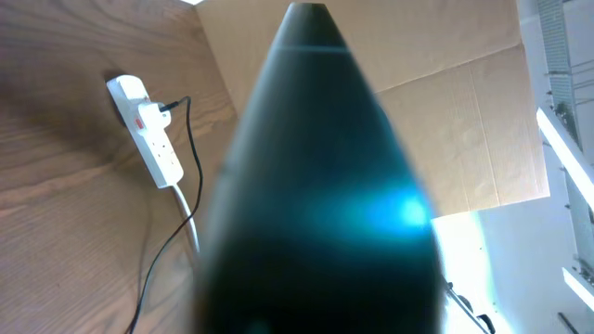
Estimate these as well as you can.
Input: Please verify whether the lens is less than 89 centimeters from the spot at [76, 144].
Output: Yes.
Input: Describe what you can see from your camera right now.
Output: A large, dark, blurry shape with a bluish glow fills the middle of my view. To its left is a brown wood-grain surface with a white power strip and cables, and to its right is a big cardboard panel. Beyond the cardboard are a pale background and bright light strips.
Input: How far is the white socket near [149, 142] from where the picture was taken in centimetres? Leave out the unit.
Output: 53.1
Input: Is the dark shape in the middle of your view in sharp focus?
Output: No, it is badly blurred, especially along its sides and lower part.
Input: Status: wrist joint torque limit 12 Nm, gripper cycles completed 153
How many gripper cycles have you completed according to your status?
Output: 153 cycles
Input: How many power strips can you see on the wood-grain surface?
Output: There is one power strip on it.
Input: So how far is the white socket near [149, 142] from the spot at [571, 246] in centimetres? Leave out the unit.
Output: 433.7
